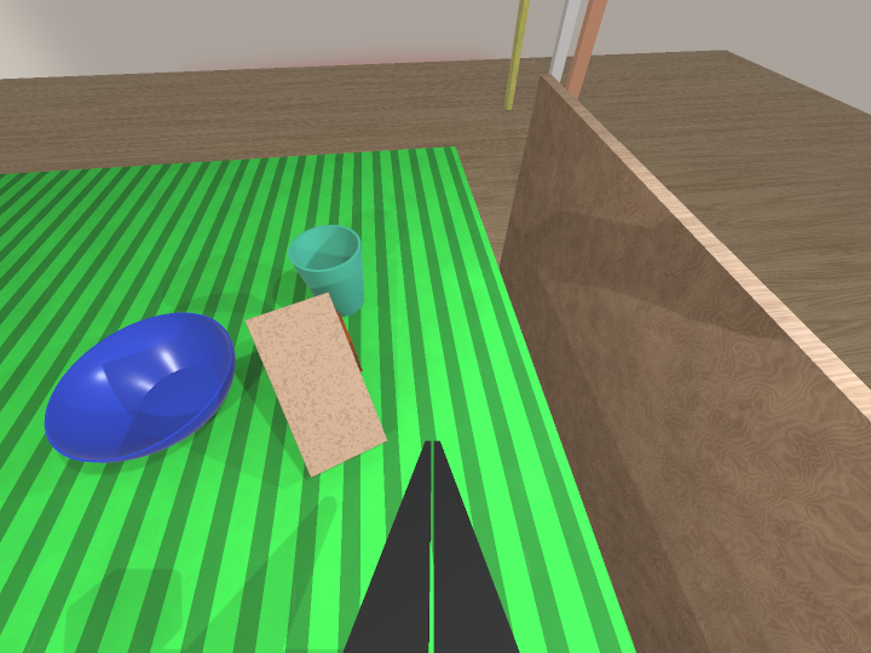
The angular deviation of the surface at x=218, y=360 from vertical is 43 degrees.
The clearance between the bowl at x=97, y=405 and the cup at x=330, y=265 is 8.7 cm.
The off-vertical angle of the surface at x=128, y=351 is 30 degrees.
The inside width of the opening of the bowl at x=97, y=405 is 13.9 cm.
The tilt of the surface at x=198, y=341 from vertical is 37 degrees.
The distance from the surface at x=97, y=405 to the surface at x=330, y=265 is 25.2 cm.
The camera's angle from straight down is 37 degrees.
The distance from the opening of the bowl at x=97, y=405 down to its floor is 4.9 cm.
